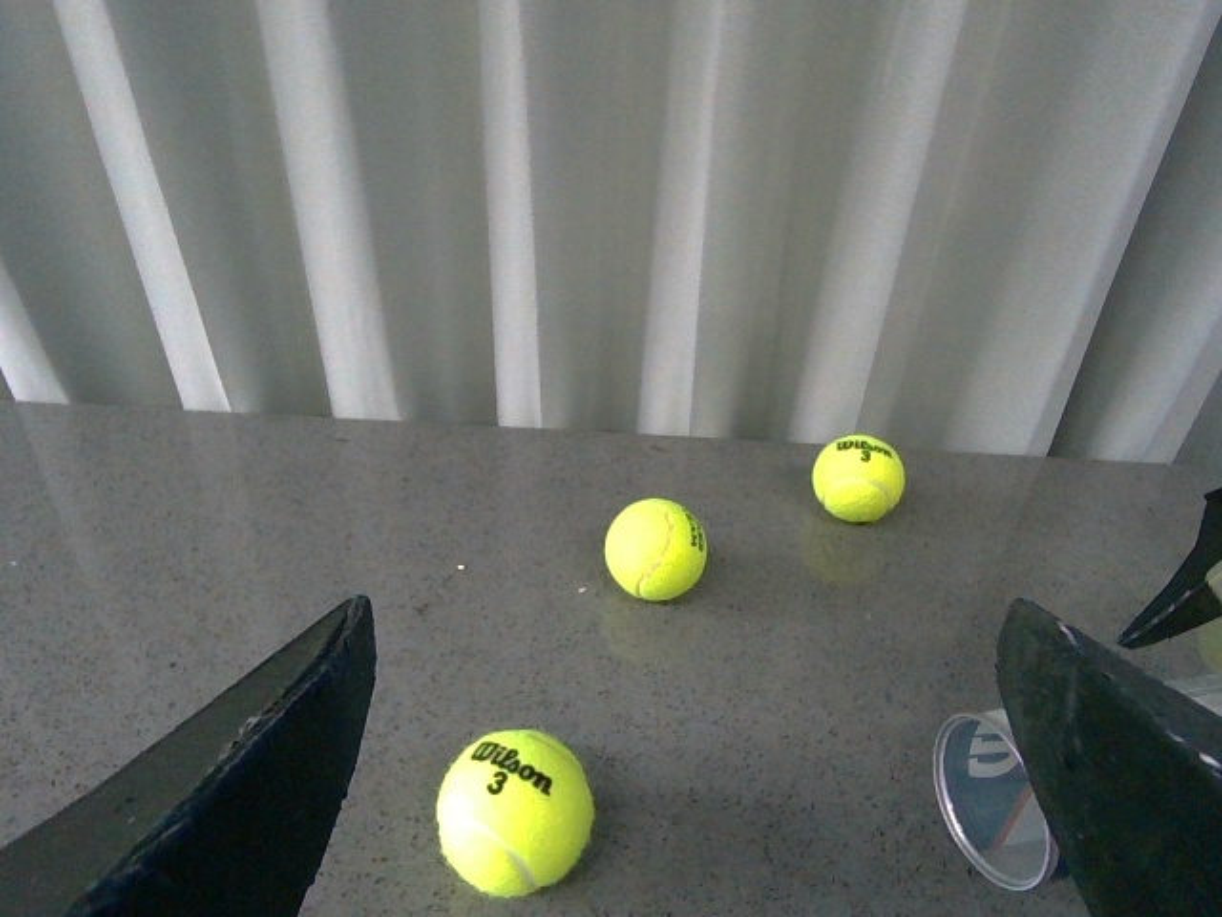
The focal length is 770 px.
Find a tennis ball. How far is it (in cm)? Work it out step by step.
Position in the image: (516, 803)
Opposite edges: (438, 813), (592, 813)
Apparent span = 592 - 438 = 154 px
Actual span ≈ 6.6 cm
Depth = focal length · actual span / apparent span = 770 · 6.6 / 154 = 33.0 cm
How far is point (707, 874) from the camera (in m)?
0.349
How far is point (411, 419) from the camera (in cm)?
72.1
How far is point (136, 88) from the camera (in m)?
0.541
